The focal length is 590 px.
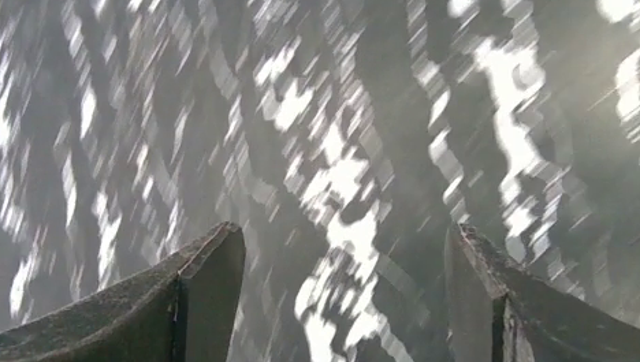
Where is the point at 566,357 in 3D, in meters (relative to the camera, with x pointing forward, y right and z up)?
(0.061, 0.026, -0.019)

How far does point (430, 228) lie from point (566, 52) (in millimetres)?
107

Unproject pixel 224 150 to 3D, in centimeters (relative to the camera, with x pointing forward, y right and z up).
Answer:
(37.7, -5.8, 1.9)

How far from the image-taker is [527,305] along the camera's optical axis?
0.09 m

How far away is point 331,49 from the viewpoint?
32.3 cm

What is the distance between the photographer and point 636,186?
0.783 feet

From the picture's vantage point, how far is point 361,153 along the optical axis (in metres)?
0.32

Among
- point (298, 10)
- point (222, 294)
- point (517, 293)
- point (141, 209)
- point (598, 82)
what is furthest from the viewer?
point (141, 209)

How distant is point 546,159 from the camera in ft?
0.85

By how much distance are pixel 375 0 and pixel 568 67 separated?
0.11 meters

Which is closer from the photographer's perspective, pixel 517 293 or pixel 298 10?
pixel 517 293

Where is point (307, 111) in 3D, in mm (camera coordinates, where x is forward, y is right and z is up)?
(336, -7, 39)

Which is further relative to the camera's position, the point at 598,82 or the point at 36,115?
the point at 36,115

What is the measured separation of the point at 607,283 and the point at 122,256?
0.33 m

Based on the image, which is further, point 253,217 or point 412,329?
point 253,217

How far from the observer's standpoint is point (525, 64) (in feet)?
0.86

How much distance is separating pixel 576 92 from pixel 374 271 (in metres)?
0.14

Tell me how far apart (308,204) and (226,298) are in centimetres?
20.6

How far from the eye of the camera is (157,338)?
0.303ft

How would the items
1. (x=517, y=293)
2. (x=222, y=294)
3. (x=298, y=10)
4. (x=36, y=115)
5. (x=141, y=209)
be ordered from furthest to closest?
1. (x=36, y=115)
2. (x=141, y=209)
3. (x=298, y=10)
4. (x=222, y=294)
5. (x=517, y=293)

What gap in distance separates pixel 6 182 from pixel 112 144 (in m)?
0.15

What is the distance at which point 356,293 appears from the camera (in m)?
0.33

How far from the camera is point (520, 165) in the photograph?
26.7 cm
